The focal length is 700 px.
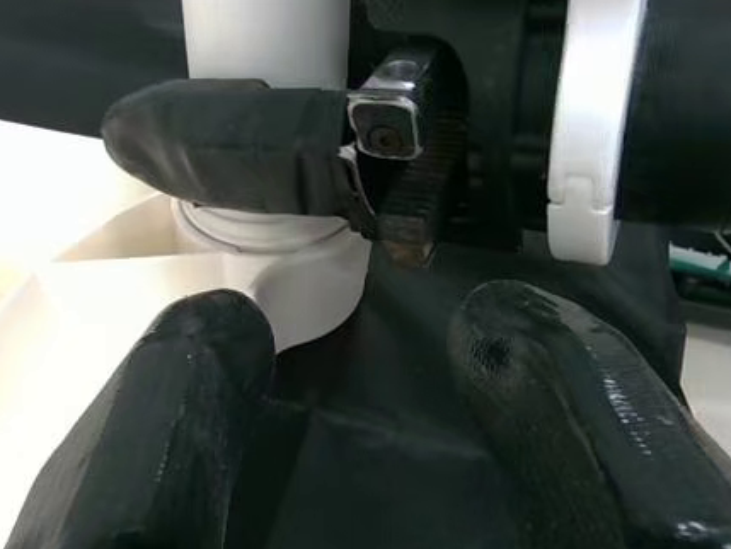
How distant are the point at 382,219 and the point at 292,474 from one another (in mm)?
105

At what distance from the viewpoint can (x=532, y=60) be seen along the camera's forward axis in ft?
0.381

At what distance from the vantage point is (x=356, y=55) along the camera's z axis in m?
0.165

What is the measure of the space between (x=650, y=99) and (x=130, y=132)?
9.7 centimetres

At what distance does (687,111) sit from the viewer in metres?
0.112

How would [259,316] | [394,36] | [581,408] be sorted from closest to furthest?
1. [581,408]
2. [259,316]
3. [394,36]

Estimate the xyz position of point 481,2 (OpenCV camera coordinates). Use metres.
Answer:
(0.019, -0.045, 0.117)

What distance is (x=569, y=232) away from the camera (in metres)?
0.120

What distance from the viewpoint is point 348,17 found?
0.158 meters

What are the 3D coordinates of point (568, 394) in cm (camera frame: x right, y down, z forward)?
(1.9, 1.2, 6.9)

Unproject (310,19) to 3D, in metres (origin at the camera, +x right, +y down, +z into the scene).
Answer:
(-0.012, -0.054, 0.147)

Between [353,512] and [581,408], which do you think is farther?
[353,512]

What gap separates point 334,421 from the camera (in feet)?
0.695

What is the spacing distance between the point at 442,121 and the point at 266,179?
0.112 ft

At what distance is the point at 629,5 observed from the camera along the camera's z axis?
0.337 feet

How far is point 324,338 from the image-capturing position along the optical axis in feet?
0.754

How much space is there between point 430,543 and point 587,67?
13.2 centimetres

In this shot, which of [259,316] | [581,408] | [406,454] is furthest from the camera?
[406,454]

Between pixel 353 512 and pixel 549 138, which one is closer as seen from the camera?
pixel 549 138

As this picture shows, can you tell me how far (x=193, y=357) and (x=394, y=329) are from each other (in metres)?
0.165

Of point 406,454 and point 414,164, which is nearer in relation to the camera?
point 414,164

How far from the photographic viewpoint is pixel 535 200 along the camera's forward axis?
0.411 ft

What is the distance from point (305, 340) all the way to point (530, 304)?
0.127 meters
